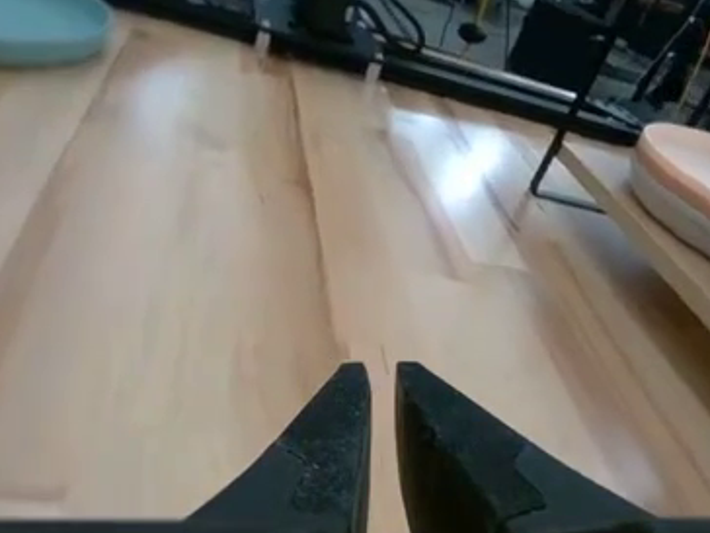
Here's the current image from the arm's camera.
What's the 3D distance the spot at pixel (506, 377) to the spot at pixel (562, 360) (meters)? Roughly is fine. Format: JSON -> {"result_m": 0.04}
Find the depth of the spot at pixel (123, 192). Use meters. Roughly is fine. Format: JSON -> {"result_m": 0.31}
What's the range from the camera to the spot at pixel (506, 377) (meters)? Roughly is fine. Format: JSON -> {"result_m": 0.29}
